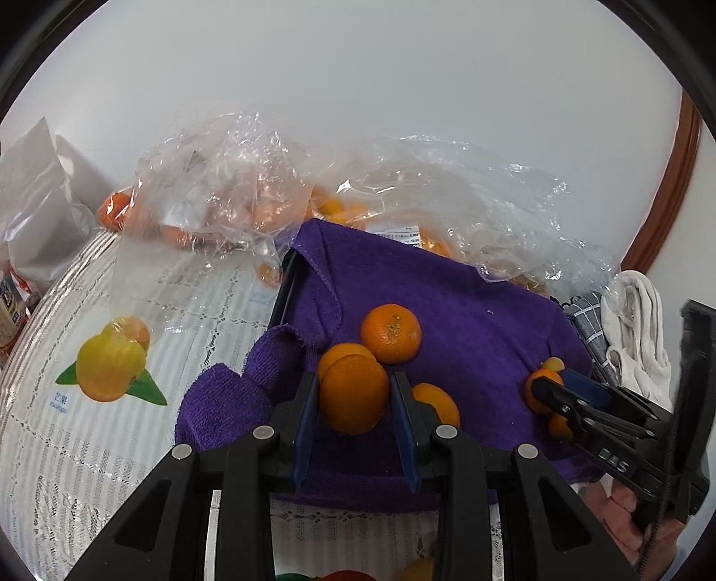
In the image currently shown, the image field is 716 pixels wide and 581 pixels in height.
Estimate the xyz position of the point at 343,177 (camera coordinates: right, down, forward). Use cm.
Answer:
(-1.1, -13.8, 26.1)

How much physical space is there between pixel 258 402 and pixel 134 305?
13.6cm

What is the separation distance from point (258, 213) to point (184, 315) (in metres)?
0.100

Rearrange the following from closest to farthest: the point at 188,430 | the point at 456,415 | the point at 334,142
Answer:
the point at 188,430, the point at 456,415, the point at 334,142

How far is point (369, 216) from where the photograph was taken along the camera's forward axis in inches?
9.85

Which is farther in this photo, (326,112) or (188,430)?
(326,112)

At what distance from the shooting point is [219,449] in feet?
0.231

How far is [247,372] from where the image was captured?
0.115 m

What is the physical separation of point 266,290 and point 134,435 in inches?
5.62

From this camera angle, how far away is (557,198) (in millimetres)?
249

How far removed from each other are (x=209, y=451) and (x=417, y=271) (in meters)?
0.228

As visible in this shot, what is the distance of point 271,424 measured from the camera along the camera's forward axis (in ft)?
0.265

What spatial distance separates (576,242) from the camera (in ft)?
1.096

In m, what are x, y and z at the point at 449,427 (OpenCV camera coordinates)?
(0.030, 0.037, 0.078)

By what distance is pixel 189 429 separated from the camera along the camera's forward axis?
0.092m

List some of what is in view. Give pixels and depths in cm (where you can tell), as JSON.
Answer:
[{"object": "fruit-print tablecloth", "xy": [112, 367]}, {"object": "mandarin", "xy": [355, 394], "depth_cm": 10.6}, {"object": "purple towel", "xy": [470, 309], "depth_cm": 26.6}]

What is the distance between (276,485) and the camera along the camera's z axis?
2.56 inches

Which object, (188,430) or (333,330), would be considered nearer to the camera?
(188,430)
